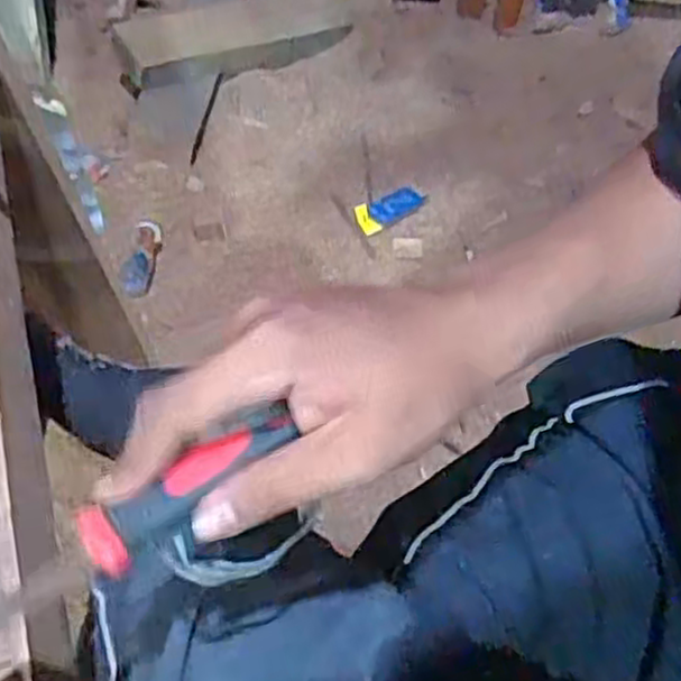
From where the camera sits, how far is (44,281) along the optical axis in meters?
0.878

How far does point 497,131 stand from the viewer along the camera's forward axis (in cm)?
152.9

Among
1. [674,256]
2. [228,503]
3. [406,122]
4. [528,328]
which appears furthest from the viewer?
[406,122]

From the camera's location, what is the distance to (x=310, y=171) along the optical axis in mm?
1469

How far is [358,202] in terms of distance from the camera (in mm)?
1411

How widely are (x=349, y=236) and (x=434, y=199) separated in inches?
6.37

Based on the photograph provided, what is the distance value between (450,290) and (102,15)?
64.12 inches

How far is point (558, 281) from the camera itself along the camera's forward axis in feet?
1.145

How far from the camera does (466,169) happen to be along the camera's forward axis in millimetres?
1464

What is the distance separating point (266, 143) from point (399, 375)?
1.251 metres

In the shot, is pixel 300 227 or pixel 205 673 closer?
pixel 205 673

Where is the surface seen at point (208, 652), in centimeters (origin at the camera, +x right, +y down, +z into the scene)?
(-6.0, 14.2, 37.9)

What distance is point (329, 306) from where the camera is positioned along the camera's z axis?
12.27 inches

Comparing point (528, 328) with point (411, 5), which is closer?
point (528, 328)

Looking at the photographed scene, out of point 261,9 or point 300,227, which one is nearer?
point 300,227

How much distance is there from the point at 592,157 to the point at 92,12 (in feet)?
3.287

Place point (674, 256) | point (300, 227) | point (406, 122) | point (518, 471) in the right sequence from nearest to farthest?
point (674, 256), point (518, 471), point (300, 227), point (406, 122)

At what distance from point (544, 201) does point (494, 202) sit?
89 mm

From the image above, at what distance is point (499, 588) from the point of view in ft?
1.423

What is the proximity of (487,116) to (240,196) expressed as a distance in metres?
0.480

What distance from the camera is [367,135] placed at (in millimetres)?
1519

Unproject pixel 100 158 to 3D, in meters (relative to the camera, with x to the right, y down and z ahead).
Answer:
(-0.398, -0.300, 1.435)

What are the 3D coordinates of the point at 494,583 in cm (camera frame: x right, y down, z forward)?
(8.1, 12.8, 43.5)
